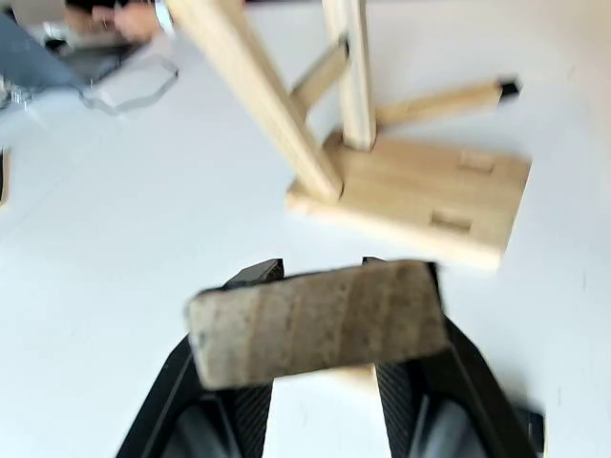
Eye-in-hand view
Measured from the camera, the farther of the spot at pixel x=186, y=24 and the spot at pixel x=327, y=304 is the spot at pixel x=186, y=24.
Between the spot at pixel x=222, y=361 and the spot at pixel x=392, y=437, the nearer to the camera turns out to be the spot at pixel x=222, y=361.
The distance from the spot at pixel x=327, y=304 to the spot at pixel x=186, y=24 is 22.3 cm.
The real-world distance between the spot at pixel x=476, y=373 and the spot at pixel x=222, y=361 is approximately 4.9 cm.
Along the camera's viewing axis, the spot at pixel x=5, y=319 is 36.3 cm out.
